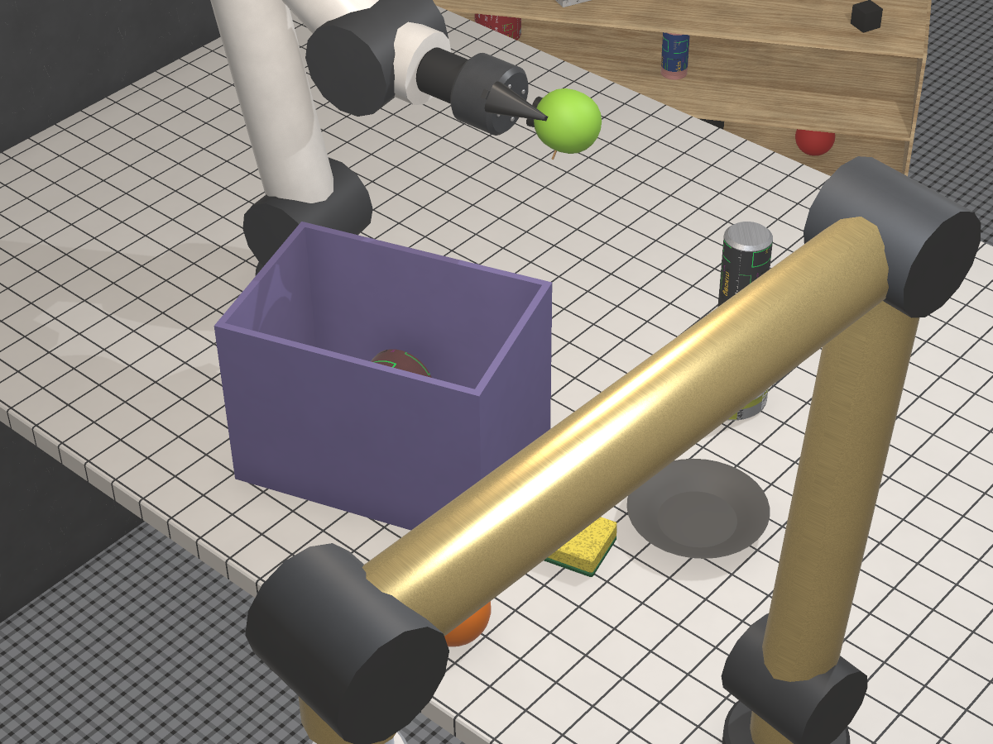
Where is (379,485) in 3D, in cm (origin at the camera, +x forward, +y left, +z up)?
(201.0, 12.5, -12.2)

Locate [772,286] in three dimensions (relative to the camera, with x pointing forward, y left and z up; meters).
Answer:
(1.361, -0.200, 0.062)

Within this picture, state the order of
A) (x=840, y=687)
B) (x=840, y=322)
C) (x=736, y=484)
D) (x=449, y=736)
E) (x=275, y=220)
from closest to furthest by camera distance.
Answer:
(x=840, y=322) → (x=840, y=687) → (x=736, y=484) → (x=275, y=220) → (x=449, y=736)

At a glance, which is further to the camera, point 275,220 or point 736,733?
point 275,220

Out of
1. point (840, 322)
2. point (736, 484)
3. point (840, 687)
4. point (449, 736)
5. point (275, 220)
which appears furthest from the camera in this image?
point (449, 736)

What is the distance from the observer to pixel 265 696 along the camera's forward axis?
290.3 centimetres

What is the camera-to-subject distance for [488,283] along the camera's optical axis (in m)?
2.034

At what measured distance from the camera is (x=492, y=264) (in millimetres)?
2398

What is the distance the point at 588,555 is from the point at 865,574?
11.51 inches

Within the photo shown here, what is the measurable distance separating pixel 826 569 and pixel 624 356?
2.279 feet

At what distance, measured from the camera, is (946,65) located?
430.0cm

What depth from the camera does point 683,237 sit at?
2438 mm

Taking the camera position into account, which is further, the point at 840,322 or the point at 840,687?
the point at 840,687

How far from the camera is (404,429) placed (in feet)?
6.366

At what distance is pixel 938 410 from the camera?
2.176m

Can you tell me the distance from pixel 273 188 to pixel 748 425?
0.624m

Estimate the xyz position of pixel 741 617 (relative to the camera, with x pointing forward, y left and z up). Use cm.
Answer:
(193.4, -25.2, -25.3)

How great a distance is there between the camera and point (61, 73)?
262.7 centimetres

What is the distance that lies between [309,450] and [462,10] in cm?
119.3

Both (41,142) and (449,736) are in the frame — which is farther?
(449,736)

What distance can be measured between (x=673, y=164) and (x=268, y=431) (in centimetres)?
80.7

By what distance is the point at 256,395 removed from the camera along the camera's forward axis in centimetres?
199.8

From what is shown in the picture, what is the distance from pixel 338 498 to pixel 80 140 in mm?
845
